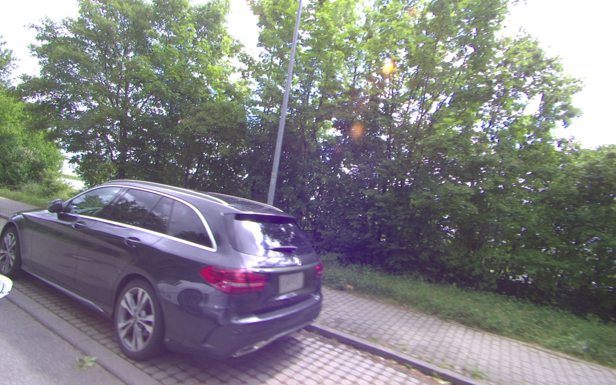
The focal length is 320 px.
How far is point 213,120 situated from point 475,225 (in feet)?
24.6

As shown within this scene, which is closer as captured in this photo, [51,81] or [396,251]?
[396,251]

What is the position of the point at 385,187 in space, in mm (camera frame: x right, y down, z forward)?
(1795, -310, 7449)

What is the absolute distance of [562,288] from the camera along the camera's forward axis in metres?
6.46

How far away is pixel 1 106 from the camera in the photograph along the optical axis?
49.7 feet

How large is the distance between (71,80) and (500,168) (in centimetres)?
1248

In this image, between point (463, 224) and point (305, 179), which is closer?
point (463, 224)

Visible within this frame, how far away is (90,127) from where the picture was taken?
36.7ft

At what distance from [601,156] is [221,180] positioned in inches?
377

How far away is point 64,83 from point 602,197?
46.1 feet

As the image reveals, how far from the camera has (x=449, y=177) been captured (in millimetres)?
6992

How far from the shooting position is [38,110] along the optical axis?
11.0 m

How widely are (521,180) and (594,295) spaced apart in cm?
275

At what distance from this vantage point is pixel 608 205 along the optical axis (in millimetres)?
6256

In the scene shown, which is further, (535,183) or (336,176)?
(336,176)

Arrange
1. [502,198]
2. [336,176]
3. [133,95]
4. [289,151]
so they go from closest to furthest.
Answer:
[502,198]
[336,176]
[289,151]
[133,95]

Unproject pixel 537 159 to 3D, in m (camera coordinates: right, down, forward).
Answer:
(4.66, -0.81, 6.45)

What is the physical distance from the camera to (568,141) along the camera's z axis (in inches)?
266

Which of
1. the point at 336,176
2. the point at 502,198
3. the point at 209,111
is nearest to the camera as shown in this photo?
the point at 502,198

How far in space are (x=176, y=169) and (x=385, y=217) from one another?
754 centimetres

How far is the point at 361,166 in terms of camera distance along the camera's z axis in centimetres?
743

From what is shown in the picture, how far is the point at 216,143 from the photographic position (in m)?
9.04

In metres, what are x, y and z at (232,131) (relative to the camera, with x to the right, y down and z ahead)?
(-2.03, -1.76, 8.37)
